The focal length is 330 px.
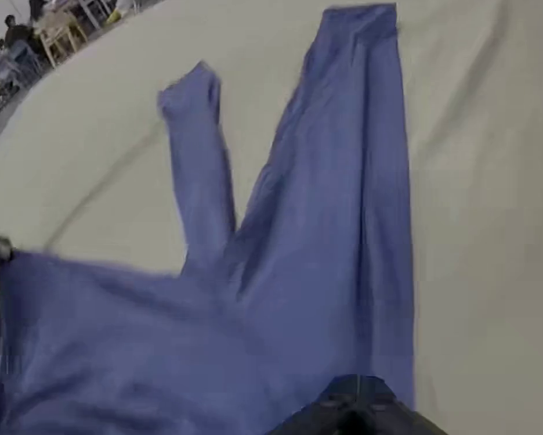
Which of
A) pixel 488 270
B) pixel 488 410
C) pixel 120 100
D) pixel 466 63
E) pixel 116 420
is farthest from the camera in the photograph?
pixel 120 100

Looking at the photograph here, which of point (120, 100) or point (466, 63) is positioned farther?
point (120, 100)

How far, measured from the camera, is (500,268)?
177 millimetres

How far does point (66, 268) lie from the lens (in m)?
0.355

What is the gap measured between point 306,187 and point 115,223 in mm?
230

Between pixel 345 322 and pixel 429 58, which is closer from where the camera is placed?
pixel 345 322

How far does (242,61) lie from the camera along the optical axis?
449mm

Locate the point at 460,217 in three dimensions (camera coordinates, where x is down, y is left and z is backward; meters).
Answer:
(-0.002, -0.132, -0.207)

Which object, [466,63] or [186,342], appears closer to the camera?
[186,342]

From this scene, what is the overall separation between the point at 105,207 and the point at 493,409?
1.420 feet

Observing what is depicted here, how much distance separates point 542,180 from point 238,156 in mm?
276

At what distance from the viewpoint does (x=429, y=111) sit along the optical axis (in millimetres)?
270

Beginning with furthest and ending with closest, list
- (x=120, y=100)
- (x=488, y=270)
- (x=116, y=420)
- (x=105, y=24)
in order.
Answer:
1. (x=105, y=24)
2. (x=120, y=100)
3. (x=116, y=420)
4. (x=488, y=270)

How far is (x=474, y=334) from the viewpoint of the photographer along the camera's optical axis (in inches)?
6.46

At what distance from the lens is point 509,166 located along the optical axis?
211mm

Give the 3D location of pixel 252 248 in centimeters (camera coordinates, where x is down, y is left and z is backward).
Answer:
(2.4, 1.6, -25.9)

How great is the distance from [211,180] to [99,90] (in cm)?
54.4

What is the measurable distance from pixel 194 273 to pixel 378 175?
0.556ft

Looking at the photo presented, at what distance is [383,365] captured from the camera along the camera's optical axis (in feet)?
0.588

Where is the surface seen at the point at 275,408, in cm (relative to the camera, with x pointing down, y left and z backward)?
(12.3, 0.3, -19.3)

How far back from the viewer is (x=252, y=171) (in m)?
0.310

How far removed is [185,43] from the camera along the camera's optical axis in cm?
59.3

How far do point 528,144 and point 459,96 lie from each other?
8.4 centimetres
